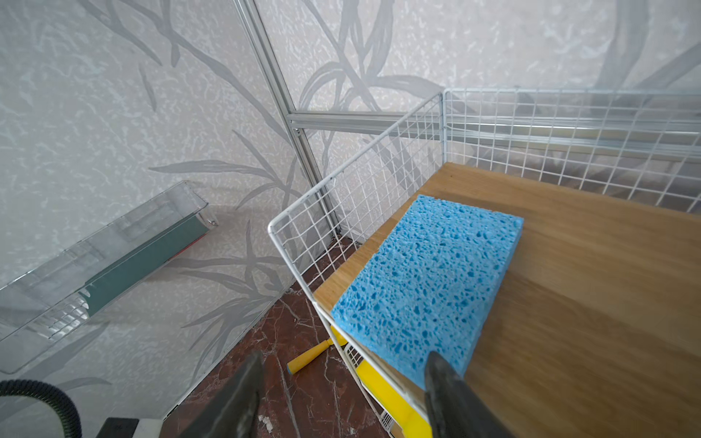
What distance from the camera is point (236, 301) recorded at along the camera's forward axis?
0.72 m

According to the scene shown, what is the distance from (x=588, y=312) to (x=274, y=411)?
0.59m

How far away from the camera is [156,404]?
639 mm

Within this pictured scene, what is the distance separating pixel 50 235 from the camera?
0.43 m

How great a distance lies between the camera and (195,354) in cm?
67.5

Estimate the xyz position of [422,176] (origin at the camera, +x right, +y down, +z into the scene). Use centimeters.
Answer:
(17.1, -8.7, 51.5)

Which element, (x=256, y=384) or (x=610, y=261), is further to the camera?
(x=610, y=261)

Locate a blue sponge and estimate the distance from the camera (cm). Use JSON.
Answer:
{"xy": [428, 289], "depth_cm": 14.8}

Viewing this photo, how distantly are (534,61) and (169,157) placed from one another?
2.095 ft

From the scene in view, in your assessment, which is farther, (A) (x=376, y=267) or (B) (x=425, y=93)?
(B) (x=425, y=93)

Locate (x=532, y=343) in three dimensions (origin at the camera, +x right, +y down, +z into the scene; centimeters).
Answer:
(10.1, 6.0, 12.9)

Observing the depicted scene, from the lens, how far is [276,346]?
2.101ft

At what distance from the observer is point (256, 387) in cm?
8.3

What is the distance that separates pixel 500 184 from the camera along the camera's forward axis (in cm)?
21.9

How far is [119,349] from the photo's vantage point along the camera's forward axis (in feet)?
1.80

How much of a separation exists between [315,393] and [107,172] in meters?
0.58

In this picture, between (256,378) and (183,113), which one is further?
(183,113)

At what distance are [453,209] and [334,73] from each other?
1.402 feet

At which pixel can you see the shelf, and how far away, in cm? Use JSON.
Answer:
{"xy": [588, 303], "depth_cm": 13.5}
